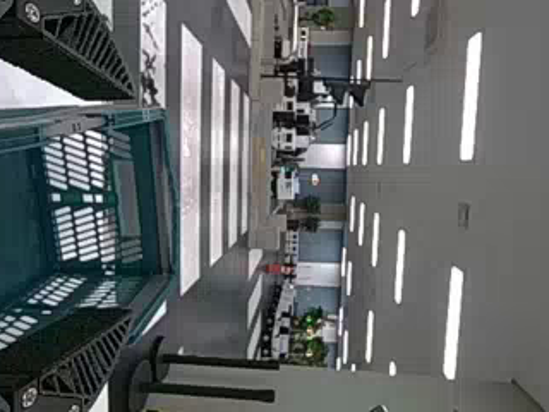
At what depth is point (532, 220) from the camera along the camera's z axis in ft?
8.916

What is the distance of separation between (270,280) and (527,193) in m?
8.476

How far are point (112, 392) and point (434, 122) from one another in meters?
4.679

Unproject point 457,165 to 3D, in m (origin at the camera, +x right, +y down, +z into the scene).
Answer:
(2.036, -0.451, 4.141)

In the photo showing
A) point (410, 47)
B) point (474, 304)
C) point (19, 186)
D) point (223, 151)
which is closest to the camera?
point (19, 186)

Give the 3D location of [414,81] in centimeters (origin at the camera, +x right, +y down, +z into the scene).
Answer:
(223.9, -199.9, 594.2)

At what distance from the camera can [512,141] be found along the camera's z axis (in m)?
3.037

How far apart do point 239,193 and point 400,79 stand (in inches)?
137.65

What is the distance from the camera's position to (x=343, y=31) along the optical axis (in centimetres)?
1319.4

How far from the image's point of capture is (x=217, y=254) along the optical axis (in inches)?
173.24

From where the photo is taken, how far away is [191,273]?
3436 mm

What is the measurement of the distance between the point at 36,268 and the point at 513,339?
3422mm

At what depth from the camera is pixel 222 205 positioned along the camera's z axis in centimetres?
457.3

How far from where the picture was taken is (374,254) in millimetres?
8585

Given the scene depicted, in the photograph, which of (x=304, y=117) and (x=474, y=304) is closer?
(x=474, y=304)

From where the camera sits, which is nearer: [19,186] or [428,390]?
[19,186]

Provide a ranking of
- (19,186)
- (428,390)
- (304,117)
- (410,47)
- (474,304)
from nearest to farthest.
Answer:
(19,186) → (428,390) → (474,304) → (410,47) → (304,117)

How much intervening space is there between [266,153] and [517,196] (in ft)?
17.114

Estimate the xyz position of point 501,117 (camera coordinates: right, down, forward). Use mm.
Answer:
(1975, -770, 3216)

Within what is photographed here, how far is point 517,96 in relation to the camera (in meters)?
2.993

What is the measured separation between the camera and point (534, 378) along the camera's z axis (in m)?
2.616

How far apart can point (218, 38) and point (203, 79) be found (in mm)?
829
